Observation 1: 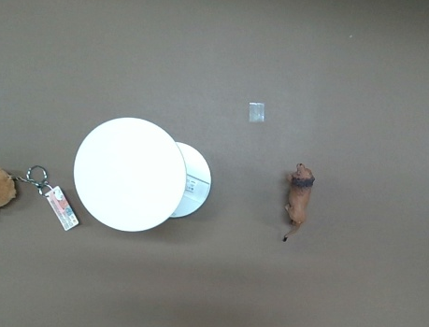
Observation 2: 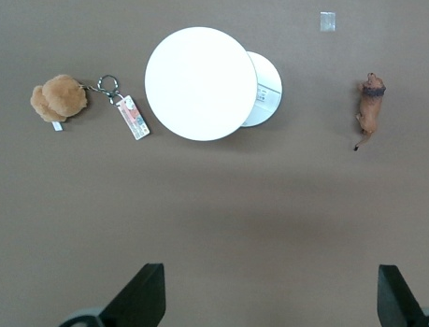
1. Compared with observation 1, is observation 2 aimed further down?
Yes.
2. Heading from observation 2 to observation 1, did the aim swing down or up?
Up.
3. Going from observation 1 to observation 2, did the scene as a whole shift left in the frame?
No.
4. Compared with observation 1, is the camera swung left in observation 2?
Yes.
